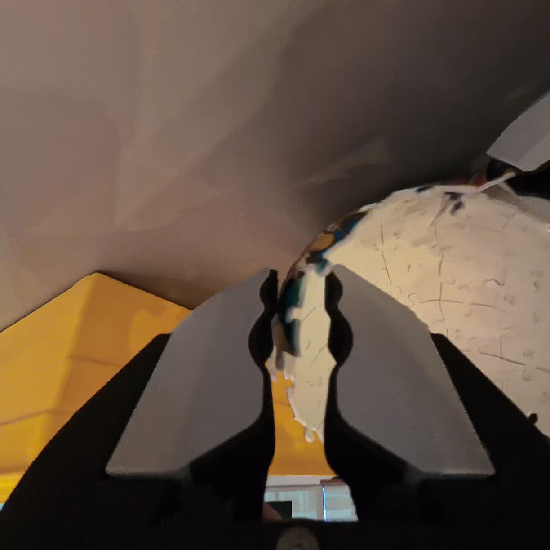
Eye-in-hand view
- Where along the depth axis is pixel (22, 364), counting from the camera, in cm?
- 21 cm.
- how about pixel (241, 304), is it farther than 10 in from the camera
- No.
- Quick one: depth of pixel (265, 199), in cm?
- 16 cm.
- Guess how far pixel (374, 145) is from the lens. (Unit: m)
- 0.13 m.
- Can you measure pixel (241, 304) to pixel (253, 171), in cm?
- 6 cm.
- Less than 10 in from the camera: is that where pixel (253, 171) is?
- Yes.
